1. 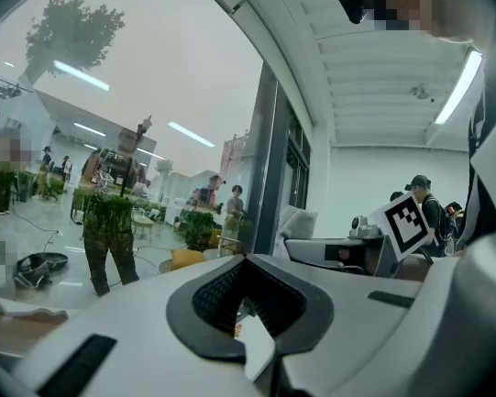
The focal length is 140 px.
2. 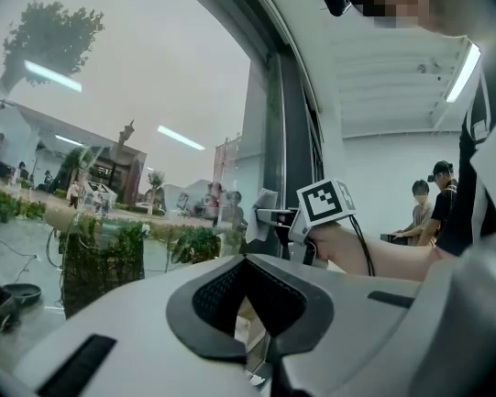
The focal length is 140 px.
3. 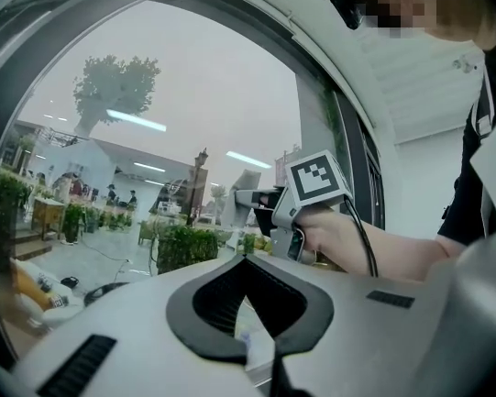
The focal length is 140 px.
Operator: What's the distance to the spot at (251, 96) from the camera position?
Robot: 685 mm
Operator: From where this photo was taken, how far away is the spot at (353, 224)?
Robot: 168 mm
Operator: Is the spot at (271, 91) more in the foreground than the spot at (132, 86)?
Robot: no
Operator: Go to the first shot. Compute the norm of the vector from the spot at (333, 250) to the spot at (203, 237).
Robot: 711 mm
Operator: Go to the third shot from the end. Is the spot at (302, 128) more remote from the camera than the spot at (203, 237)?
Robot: yes
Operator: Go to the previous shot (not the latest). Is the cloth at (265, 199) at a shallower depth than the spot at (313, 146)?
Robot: yes
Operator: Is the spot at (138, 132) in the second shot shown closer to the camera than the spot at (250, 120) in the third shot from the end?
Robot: yes
